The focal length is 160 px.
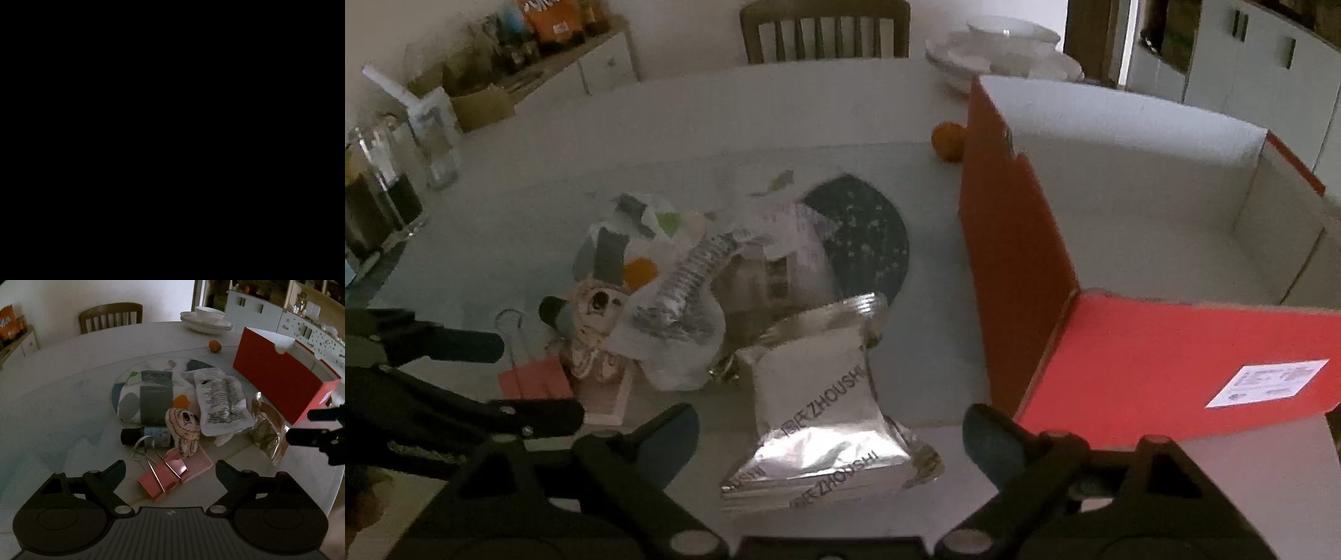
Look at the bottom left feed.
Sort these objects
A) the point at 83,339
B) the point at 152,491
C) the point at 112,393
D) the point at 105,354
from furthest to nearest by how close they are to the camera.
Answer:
the point at 83,339 > the point at 105,354 > the point at 112,393 > the point at 152,491

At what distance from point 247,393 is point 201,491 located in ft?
0.737

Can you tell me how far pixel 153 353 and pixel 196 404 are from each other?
0.809 ft

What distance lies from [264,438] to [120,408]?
0.203 metres

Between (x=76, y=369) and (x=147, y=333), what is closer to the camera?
(x=76, y=369)

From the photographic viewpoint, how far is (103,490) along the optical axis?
0.074 metres

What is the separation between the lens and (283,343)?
38.0cm

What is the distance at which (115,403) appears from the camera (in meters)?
0.255

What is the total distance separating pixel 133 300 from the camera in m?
0.906

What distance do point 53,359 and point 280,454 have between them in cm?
60.4

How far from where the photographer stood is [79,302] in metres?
0.696

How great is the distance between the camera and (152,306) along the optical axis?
3.337 feet

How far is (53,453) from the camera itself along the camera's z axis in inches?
7.31

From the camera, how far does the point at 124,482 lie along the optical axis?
176 mm

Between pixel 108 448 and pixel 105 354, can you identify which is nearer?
pixel 108 448

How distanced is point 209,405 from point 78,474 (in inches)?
7.39

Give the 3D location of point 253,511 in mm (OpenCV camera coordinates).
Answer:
(34, 35, 53)

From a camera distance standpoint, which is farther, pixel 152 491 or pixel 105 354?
pixel 105 354

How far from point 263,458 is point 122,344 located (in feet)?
1.460

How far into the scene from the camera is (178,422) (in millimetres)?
172

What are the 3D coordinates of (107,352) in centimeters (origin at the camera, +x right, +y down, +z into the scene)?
(-17.2, -19.5, 37.8)

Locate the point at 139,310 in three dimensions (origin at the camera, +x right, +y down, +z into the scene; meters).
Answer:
(-0.231, -0.808, 0.912)

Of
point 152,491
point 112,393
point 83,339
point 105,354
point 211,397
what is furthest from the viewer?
point 83,339
